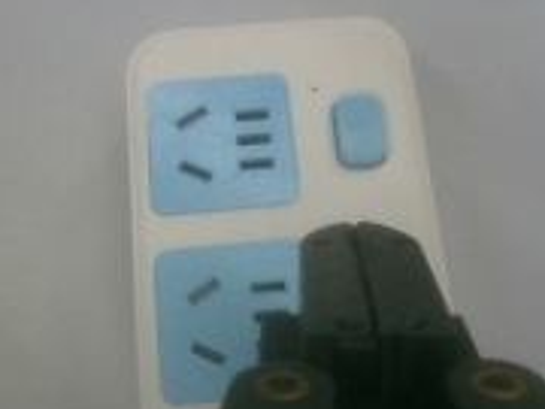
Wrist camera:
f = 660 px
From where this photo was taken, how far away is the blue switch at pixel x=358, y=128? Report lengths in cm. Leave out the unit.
15.9
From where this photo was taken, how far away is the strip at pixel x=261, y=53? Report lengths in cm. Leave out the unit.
16.6
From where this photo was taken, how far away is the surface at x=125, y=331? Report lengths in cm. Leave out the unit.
17.4
